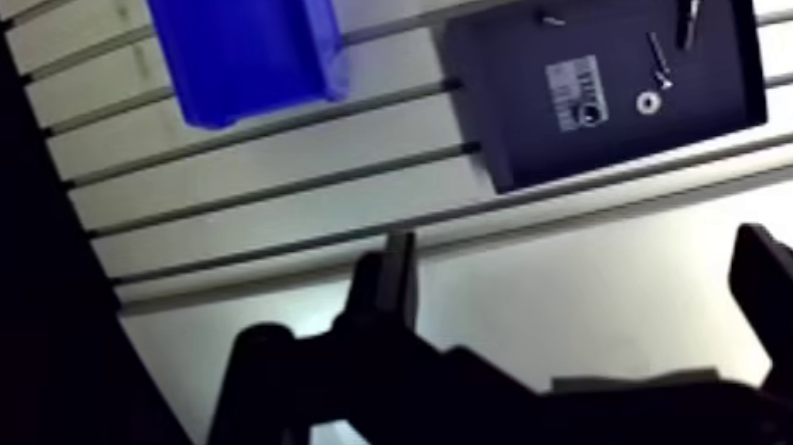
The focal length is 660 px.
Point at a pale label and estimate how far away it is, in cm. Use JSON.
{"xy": [572, 82], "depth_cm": 45.6}
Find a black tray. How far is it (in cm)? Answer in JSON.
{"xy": [500, 98], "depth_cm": 46.0}
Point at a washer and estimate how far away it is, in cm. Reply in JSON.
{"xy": [647, 103], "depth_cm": 46.2}
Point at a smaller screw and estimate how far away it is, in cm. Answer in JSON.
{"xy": [659, 55], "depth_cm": 44.5}
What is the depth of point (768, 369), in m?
0.555
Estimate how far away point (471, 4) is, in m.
0.444
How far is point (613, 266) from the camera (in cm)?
51.4
